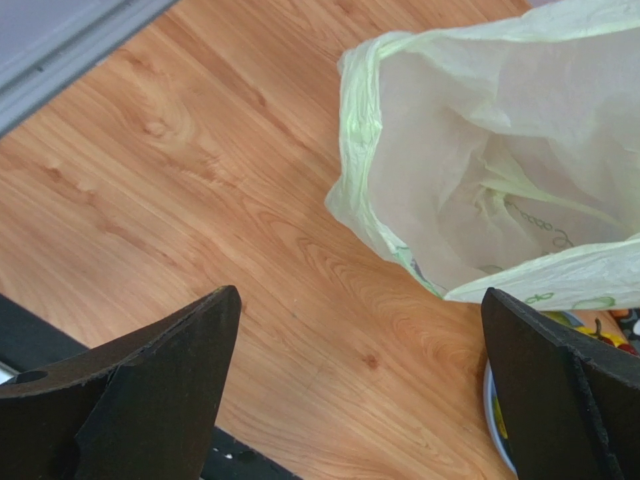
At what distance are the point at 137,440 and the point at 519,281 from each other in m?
0.228

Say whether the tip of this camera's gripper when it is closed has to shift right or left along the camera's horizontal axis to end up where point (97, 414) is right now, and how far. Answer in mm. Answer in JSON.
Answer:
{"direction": "left", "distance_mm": 50}

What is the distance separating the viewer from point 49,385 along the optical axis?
7.3cm

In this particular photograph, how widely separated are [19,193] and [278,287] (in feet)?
0.674

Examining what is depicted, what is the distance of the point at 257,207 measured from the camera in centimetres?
40.1

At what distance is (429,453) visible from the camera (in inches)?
16.17

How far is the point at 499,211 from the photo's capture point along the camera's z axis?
0.392 m

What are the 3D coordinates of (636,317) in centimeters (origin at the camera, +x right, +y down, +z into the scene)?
(42.4, 10.4, 53.6)

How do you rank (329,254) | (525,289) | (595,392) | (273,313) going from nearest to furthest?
(595,392), (525,289), (273,313), (329,254)

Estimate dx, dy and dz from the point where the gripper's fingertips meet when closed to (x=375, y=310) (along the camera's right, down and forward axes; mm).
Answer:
(41, 49, 274)

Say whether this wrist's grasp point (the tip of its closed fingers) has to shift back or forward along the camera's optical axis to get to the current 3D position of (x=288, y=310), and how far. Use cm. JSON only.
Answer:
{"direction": "forward", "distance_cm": 24.3}

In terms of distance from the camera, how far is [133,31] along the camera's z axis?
1.302 feet

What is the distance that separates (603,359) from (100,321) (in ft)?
1.112

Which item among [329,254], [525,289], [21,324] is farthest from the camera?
[329,254]

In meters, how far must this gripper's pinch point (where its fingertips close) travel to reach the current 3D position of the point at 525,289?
0.156

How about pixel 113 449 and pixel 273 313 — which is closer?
pixel 113 449

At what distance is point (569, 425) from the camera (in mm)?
83

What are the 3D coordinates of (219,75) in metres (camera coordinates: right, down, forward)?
(-0.093, -0.154, 0.416)

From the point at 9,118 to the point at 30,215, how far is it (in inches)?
3.09

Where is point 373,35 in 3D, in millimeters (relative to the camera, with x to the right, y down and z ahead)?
(62, -237, 497)

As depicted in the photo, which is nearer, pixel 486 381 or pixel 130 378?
pixel 130 378

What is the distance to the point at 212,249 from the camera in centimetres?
37.9

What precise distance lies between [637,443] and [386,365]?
365mm

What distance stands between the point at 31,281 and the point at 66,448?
12.20 inches

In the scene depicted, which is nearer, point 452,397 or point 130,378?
point 130,378

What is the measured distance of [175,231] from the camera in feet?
1.217

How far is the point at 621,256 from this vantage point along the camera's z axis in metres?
0.234
